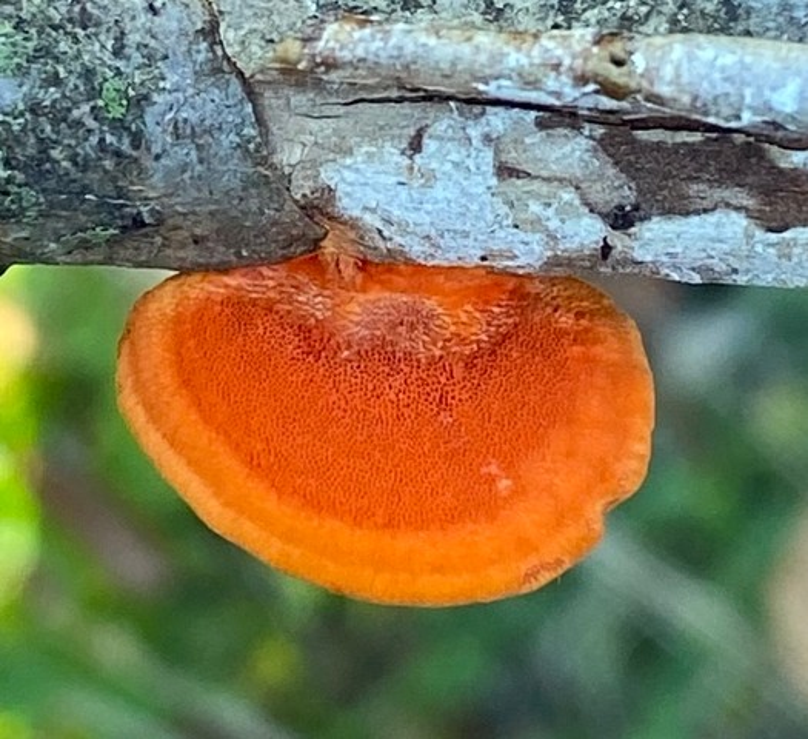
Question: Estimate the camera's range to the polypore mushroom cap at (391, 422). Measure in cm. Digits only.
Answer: 19.2

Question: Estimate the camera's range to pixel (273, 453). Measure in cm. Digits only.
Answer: 19.1

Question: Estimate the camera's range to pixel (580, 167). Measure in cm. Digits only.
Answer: 17.2

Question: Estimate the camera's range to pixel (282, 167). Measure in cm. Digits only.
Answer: 17.6

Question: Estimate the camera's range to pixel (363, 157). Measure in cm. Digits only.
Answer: 17.4

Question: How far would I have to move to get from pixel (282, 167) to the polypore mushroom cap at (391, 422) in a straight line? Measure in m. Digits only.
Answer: 0.029

